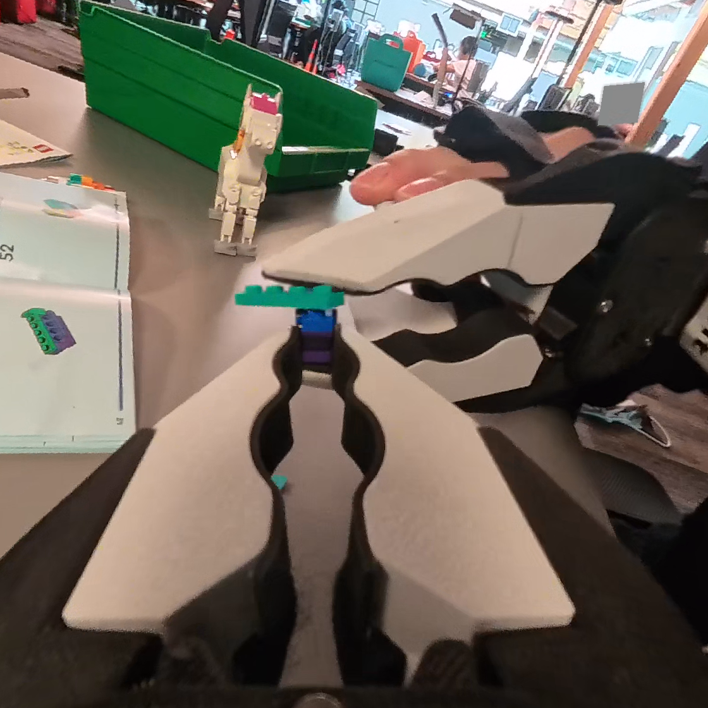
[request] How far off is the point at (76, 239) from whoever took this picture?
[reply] 0.291 meters
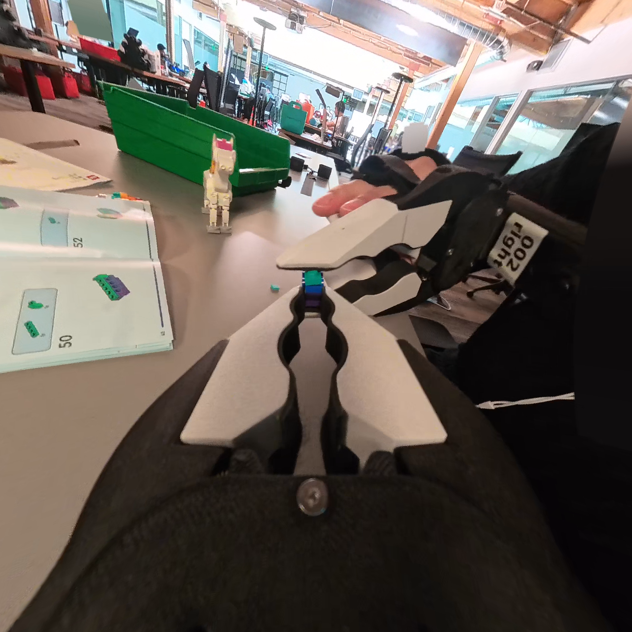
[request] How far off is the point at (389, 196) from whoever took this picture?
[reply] 0.135 meters
